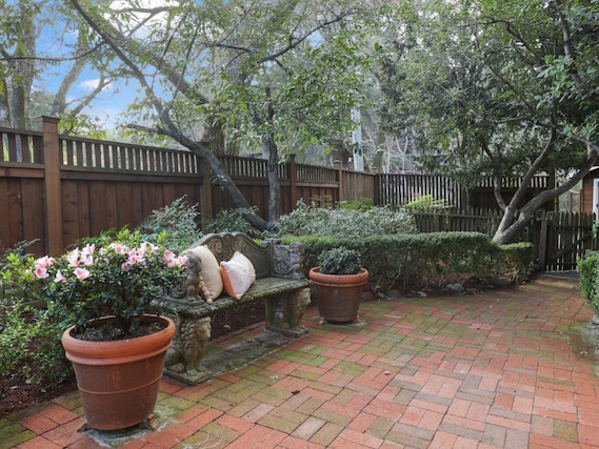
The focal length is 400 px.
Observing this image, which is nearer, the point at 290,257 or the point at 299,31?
the point at 290,257

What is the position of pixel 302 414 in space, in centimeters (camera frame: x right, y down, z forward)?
(2, 113, 239)

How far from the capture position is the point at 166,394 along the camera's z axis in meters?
2.68

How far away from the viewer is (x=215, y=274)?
3.09 metres

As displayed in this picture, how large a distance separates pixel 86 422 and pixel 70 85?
10512 mm

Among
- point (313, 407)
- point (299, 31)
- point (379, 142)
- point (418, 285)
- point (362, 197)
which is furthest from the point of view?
point (379, 142)

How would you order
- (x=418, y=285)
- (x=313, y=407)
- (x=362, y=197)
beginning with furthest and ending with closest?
1. (x=362, y=197)
2. (x=418, y=285)
3. (x=313, y=407)

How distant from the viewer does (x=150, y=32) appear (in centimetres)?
526

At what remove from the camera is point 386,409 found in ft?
8.00

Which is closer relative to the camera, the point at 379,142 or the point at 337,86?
the point at 337,86

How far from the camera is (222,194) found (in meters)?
6.26

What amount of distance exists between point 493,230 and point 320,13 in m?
5.25

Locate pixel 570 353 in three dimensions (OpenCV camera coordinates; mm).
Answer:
(2249, 1076, 3285)

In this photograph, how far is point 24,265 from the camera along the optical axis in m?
2.44

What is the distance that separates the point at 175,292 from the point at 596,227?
4.07 metres

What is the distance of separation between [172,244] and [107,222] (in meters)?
1.01

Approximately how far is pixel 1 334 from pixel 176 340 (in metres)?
1.00

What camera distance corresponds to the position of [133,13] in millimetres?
5715

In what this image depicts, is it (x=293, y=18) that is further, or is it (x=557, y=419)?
(x=293, y=18)

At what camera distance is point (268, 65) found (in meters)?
6.53

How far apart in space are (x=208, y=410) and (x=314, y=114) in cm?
416

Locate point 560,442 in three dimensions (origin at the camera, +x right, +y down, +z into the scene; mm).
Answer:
(1362, 1137, 2064)

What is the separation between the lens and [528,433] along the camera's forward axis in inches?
84.7
